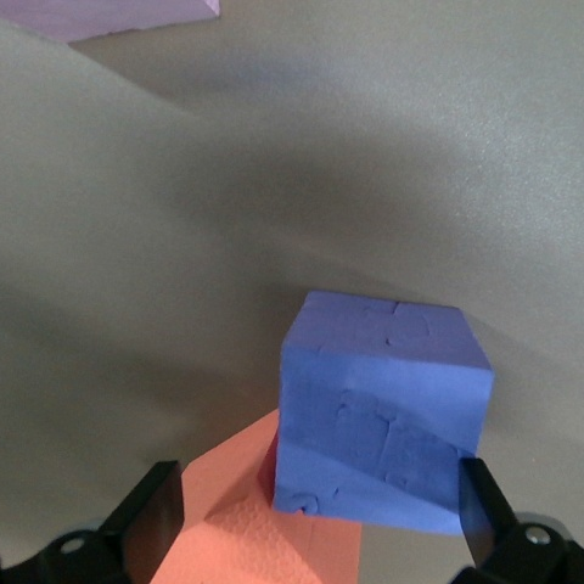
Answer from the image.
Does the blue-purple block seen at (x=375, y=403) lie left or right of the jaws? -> Right.
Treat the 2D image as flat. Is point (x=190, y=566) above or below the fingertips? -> Below.
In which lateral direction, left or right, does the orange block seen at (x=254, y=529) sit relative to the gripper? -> Left.
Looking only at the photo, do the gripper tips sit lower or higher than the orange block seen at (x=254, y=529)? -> Higher.
